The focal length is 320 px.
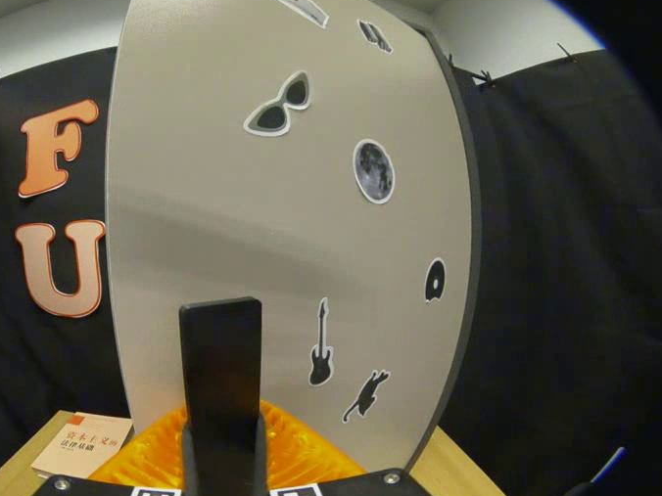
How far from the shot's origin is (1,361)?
0.492 metres

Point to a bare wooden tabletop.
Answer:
[458, 484]

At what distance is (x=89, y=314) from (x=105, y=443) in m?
0.376

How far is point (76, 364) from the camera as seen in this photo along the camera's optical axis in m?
0.586

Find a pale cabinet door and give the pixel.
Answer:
(272, 230)

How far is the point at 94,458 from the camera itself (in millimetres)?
330

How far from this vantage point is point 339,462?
0.282 ft

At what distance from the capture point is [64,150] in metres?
0.573

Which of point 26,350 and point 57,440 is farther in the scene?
point 26,350

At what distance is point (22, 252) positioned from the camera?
542 millimetres

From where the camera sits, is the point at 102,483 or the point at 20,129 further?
the point at 20,129

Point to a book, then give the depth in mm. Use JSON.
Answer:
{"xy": [81, 445], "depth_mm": 349}

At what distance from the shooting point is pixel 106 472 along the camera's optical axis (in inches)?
2.22

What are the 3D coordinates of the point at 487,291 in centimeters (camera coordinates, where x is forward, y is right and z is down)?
(101.4, 55.7, 14.9)

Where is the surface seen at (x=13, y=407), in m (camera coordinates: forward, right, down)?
(0.484, -0.913, 0.571)

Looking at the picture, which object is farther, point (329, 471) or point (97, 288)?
point (97, 288)

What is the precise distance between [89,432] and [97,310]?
34.7 centimetres

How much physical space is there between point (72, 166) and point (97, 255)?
280mm

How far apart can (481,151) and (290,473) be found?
4.031 feet

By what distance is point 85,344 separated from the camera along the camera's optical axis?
59.3 centimetres
